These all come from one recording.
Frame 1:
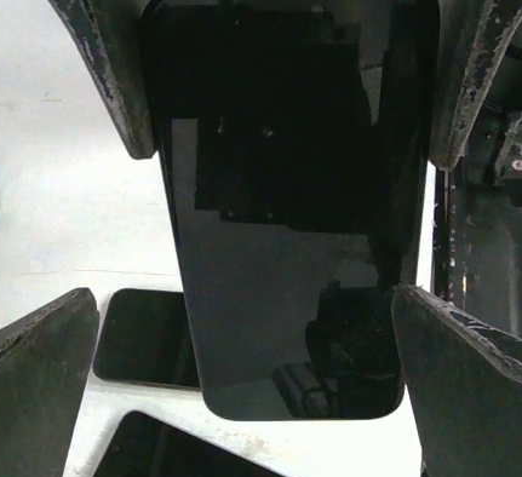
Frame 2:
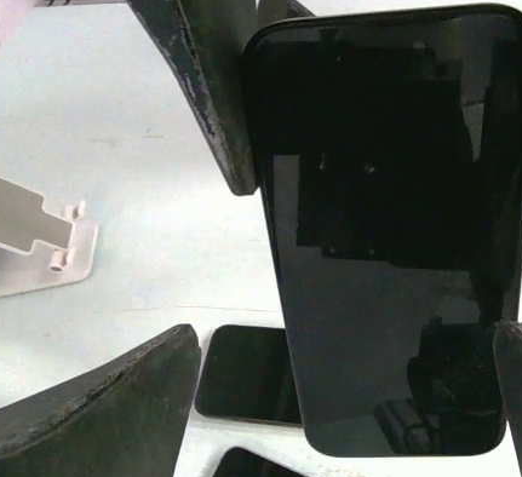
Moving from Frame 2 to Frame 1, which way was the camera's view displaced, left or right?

right

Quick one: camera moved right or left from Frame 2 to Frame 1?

right

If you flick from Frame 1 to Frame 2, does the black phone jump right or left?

right

